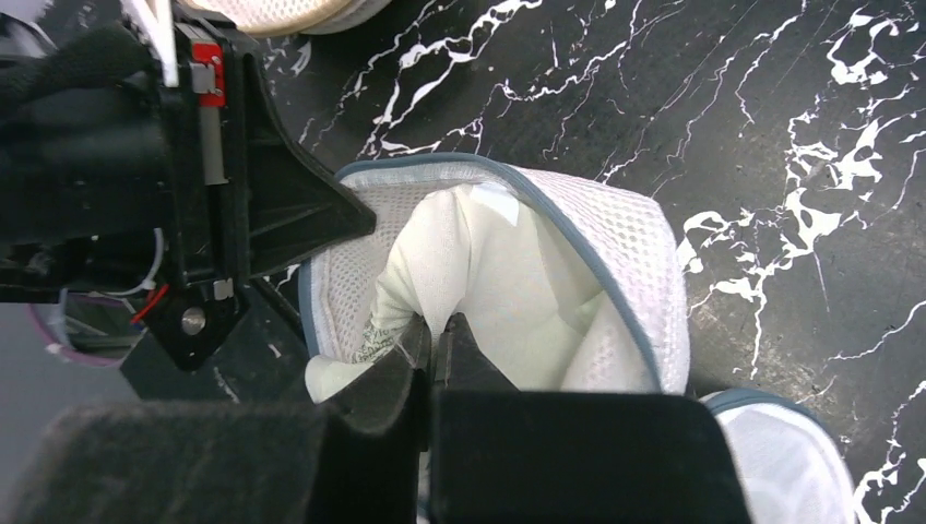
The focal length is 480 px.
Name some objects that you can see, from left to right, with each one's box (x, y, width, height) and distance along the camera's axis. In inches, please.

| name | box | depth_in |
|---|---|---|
| white mesh fabric basket | [299, 153, 390, 240] | 6.6 |
| white mesh fabric basket | [704, 389, 152, 135] | 8.1 |

